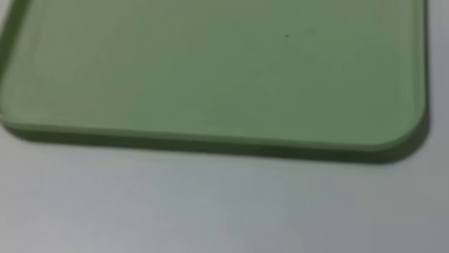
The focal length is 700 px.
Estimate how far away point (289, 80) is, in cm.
38.4
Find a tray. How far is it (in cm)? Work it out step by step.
Location: (223, 7)
Opposite edges: (6, 20), (426, 20)
Apparent size = 426 - 6 = 420 px
True size ~ 24.0 cm
Depth = focal length * true size / apparent size = 700 * 24.0 / 420 = 40.0 cm
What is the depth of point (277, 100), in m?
0.38
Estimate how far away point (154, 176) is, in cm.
36.1
